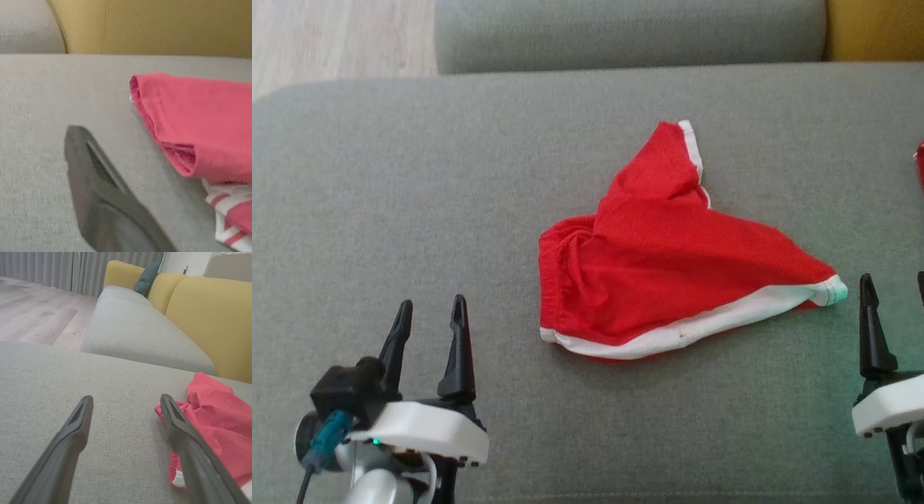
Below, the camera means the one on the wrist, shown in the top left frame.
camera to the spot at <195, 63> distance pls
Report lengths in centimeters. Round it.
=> roughly 50 cm
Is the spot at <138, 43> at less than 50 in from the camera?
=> yes
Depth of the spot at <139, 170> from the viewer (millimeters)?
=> roughly 278 mm
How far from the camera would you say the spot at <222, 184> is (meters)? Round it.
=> roughly 0.26 m
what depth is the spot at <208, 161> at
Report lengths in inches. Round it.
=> roughly 9 in
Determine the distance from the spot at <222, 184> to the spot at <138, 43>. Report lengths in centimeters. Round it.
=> roughly 38 cm
